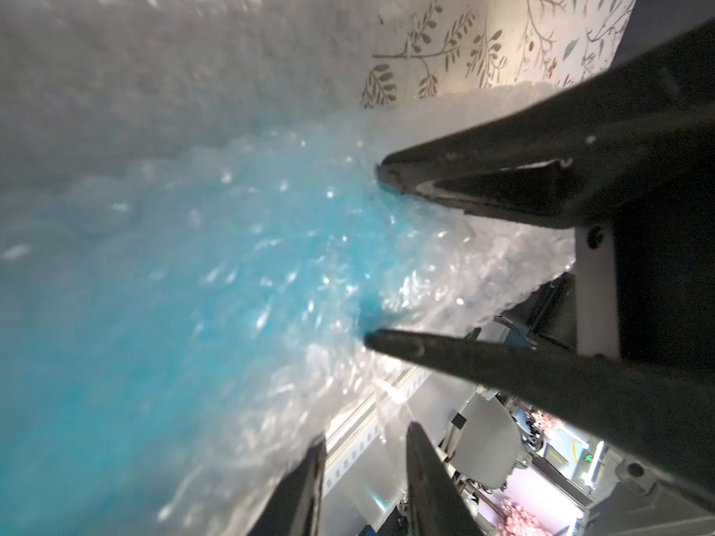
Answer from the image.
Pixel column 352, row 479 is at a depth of 13.2 inches.
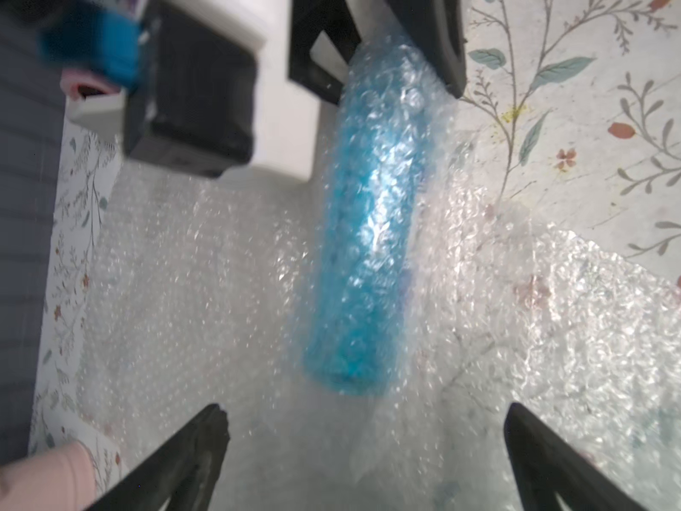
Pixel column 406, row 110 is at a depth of 4.9 inches.
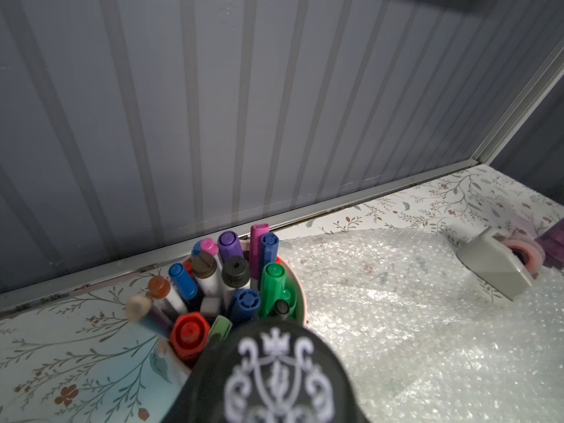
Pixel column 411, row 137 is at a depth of 19.5 inches.
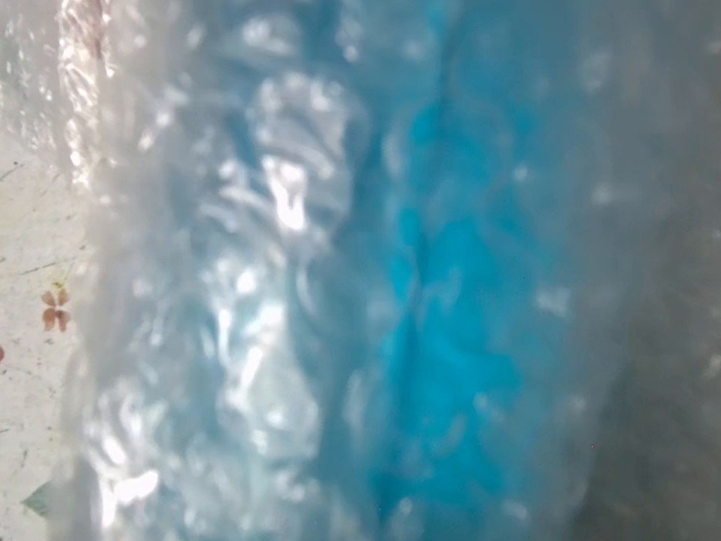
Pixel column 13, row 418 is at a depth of 5.5 inches.
